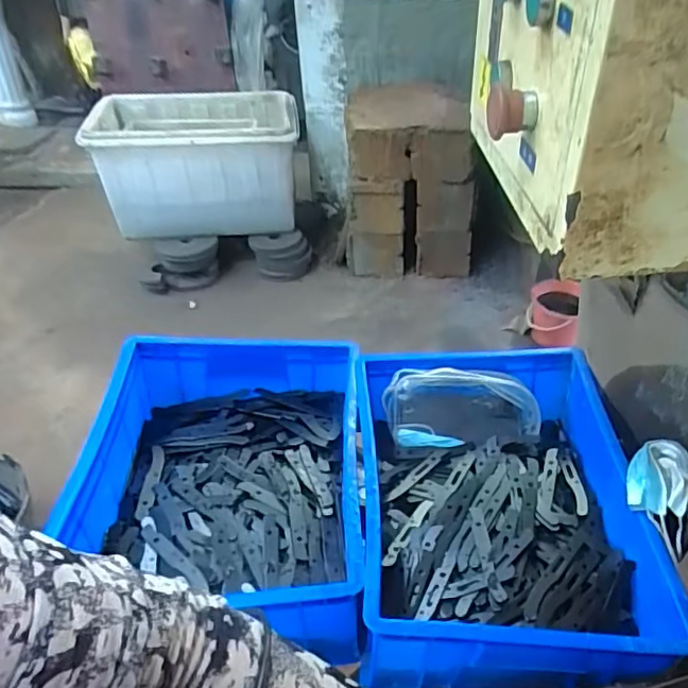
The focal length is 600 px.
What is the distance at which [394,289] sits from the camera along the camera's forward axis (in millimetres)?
2360

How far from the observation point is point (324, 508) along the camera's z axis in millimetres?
702

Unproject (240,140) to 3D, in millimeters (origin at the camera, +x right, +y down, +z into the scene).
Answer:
(-338, -676, 2221)

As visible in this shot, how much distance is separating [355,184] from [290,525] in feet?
5.815

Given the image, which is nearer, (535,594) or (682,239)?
(682,239)

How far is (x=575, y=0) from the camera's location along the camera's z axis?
40.2cm

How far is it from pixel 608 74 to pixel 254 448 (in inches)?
23.04

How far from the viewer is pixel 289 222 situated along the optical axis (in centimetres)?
238.3

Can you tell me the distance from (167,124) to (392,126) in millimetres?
745

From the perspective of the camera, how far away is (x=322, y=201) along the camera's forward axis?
8.983 ft

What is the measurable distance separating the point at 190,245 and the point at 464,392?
174.1 cm

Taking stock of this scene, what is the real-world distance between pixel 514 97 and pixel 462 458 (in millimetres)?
444

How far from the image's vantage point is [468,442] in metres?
0.783

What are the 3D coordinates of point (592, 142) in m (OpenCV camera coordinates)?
(0.161, -0.127, 0.387)

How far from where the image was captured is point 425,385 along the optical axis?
80.5cm

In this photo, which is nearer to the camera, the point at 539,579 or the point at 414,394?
the point at 539,579

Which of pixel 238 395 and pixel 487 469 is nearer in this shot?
pixel 487 469

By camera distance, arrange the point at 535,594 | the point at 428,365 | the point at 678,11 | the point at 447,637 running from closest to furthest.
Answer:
the point at 678,11
the point at 447,637
the point at 535,594
the point at 428,365

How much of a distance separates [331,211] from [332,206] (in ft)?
0.093

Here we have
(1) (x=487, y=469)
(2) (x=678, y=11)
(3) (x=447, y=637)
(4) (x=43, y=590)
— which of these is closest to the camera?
(4) (x=43, y=590)

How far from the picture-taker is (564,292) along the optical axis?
201.0cm

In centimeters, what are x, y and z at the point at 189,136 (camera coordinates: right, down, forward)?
(-48.5, -65.5, 213.2)

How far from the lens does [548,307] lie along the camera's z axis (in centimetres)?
204.8
